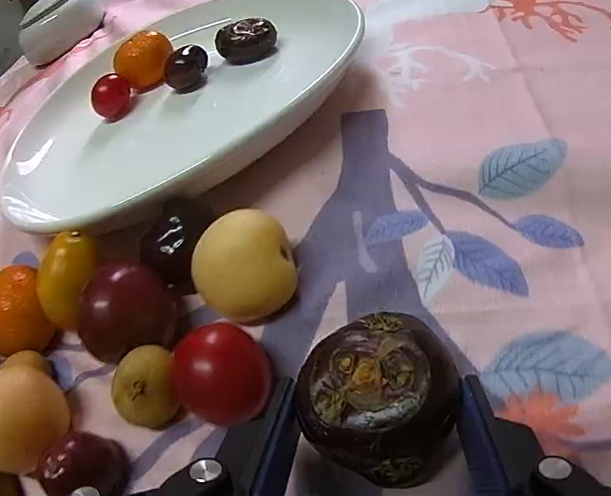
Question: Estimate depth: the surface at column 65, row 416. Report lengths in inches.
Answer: 5.5 inches

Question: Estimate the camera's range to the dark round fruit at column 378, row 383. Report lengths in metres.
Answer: 0.101 metres

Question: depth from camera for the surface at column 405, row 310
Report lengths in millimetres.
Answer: 143 millimetres

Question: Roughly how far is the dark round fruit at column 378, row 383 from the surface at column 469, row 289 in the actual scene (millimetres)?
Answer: 58 millimetres

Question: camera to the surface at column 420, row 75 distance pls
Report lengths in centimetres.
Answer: 22.3 centimetres

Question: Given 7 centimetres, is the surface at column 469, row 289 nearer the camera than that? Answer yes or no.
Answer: No

